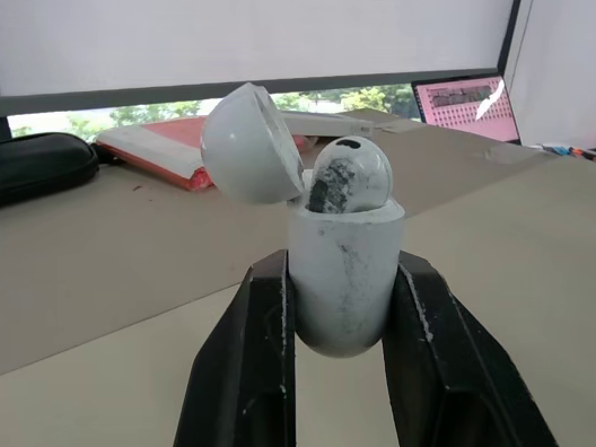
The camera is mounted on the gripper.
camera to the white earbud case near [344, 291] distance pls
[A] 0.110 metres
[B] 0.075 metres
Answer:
B
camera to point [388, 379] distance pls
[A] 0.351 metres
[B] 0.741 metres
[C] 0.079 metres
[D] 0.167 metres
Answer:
C
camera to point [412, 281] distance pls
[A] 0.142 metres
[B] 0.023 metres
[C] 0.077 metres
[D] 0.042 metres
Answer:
C
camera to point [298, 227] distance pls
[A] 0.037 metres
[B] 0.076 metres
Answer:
B
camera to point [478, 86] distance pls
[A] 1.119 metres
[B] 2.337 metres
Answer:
A
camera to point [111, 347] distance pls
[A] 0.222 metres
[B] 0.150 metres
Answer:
A
